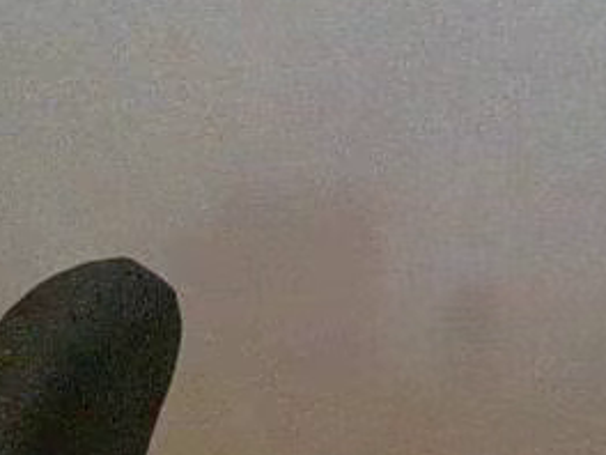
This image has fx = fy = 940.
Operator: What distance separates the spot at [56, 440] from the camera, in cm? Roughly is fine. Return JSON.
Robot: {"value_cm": 7}
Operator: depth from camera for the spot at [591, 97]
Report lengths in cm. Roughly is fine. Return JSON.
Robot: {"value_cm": 28}
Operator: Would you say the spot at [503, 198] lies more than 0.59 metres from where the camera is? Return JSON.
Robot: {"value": false}
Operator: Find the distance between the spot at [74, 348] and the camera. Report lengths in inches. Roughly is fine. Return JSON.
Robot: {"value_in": 3}
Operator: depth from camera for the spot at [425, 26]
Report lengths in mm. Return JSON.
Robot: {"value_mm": 266}
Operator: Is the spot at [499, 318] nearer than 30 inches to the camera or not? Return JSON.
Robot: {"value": true}
